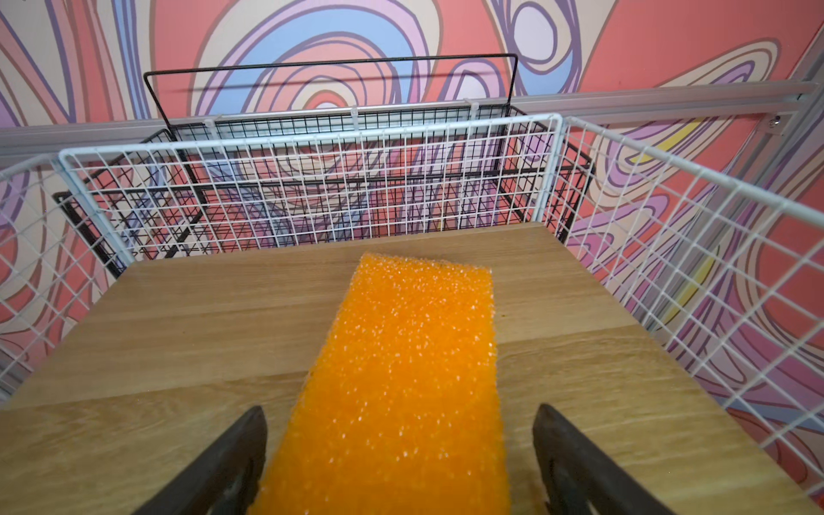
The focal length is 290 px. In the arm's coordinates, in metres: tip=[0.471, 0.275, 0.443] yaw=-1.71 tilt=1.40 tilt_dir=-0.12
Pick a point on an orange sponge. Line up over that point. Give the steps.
Orange sponge: at (410, 357)
Where the gripper would land: (391, 421)
Gap right in the picture ≈ 0.007 m
Gap up in the picture ≈ 0.021 m
Picture right, in the arm's axes = (cos(yaw), sin(yaw)) = (cos(-1.71), sin(-1.71)) = (-0.139, -0.990)
Picture up, in the arm's axes = (-sin(yaw), cos(yaw)) = (0.990, -0.139)
Move = gap right × picture right + gap up × picture up = 0.007 × (-0.139, -0.990) + 0.021 × (0.990, -0.139) = (0.020, -0.010) m
Target = tip + move = (0.471, 0.275) + (0.020, -0.010) = (0.491, 0.265) m
Length of the move = √(0.020² + (-0.010)²) = 0.022 m
Lined up before the move (within 0.02 m)? 0.022 ≥ 0.02, so no
